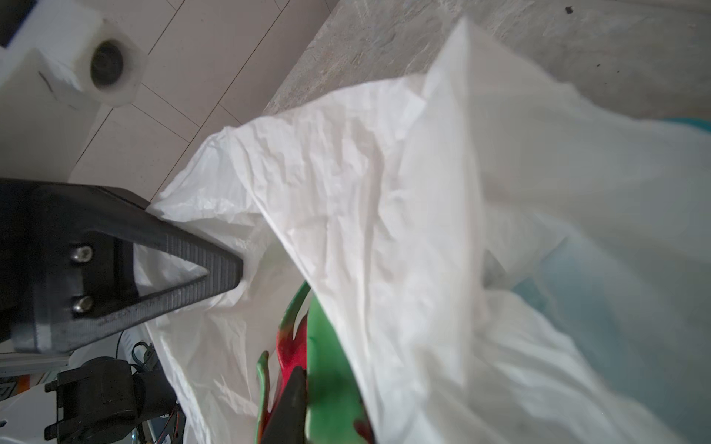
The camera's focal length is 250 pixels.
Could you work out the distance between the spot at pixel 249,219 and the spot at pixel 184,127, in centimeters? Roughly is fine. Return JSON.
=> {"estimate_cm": 52}
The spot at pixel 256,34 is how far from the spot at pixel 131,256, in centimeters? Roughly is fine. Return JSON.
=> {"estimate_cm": 58}
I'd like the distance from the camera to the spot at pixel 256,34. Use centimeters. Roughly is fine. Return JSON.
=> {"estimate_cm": 52}
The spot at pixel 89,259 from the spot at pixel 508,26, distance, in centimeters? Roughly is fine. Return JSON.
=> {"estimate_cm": 50}
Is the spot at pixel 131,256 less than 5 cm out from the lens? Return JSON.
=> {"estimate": false}
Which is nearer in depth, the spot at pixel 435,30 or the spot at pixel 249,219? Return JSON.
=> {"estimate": "spot at pixel 249,219"}
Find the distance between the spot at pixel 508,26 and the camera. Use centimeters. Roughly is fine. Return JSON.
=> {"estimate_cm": 35}
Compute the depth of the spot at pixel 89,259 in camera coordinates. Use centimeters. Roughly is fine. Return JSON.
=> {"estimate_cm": 11}
